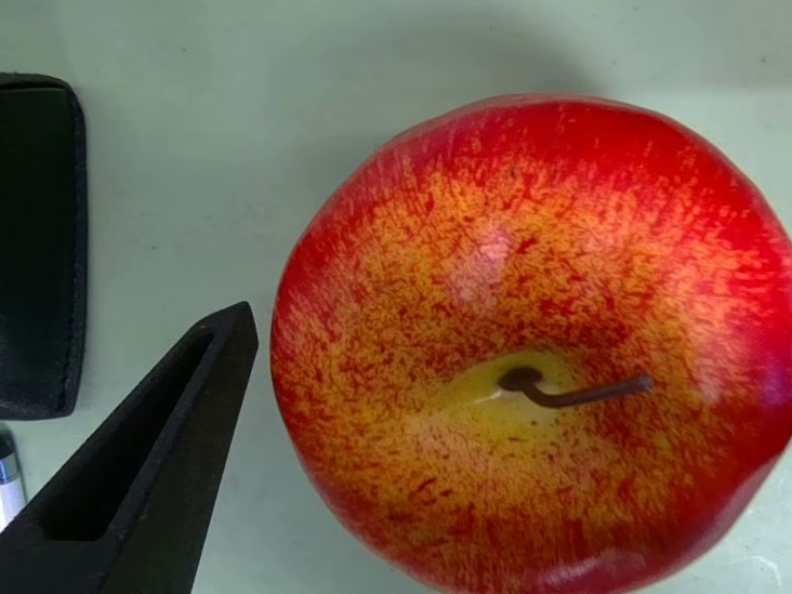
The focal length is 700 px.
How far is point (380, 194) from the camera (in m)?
0.084
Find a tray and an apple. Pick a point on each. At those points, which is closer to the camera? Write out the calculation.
Tray: pixel (250, 73), depth ≈ 14.1 cm
Apple: pixel (548, 338), depth ≈ 8.5 cm
Compare the depths: 8.5 < 14.1
Closer: apple
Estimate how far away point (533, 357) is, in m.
0.087
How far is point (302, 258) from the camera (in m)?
0.090
